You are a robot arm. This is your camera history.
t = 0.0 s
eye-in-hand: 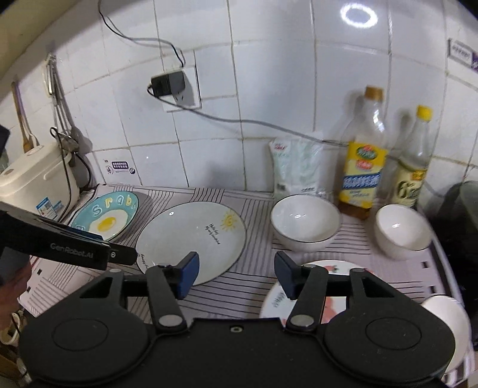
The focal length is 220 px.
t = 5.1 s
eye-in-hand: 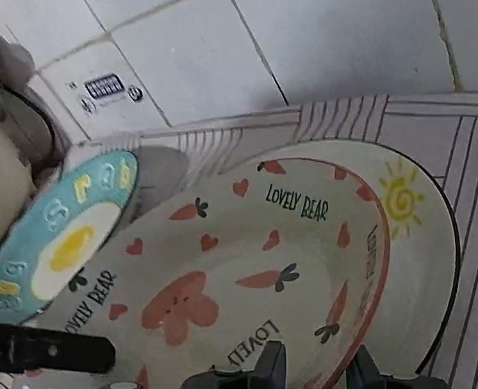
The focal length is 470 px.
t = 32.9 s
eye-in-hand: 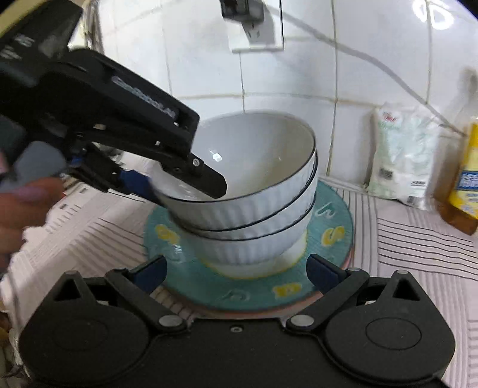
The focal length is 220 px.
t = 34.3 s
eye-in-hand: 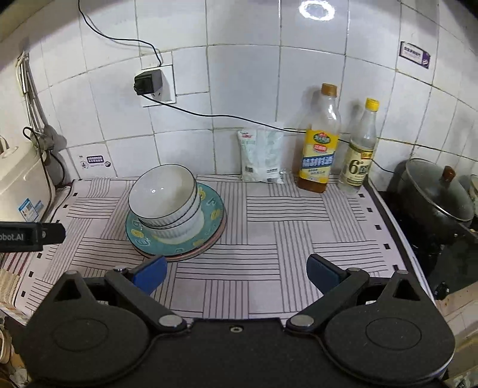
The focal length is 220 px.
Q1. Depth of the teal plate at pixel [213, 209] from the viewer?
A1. Estimated at 17.5 inches.

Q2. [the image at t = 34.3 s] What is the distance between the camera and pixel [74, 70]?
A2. 14.6 inches from the camera.

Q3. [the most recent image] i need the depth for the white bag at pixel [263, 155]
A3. Somewhere near 19.7 inches.

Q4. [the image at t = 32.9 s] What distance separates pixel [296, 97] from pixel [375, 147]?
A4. I'd say 5.8 inches.

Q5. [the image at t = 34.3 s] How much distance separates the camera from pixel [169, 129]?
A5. Roughly 20.1 inches.

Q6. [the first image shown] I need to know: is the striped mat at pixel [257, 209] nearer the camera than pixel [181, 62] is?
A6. nope

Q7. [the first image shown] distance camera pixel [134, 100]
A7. 17.4 inches, roughly.

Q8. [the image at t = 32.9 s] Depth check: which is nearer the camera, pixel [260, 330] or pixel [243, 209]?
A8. Pixel [260, 330], by the look of it.

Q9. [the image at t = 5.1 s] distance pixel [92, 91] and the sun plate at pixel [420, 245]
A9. Best guess: 17.2 inches.

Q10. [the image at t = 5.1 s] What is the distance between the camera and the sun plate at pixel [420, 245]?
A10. Looks like 7.9 inches.

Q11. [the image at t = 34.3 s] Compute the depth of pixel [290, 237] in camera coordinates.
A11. That's 17.1 inches.

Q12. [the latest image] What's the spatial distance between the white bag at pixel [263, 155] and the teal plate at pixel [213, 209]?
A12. They're about 6.8 inches apart.

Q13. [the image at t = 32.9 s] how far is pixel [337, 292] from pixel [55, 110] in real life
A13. Somewhere around 6.0 inches.

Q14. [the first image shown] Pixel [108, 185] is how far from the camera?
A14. 24.2 inches.

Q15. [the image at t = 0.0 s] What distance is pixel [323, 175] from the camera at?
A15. It's 18.7 inches away.

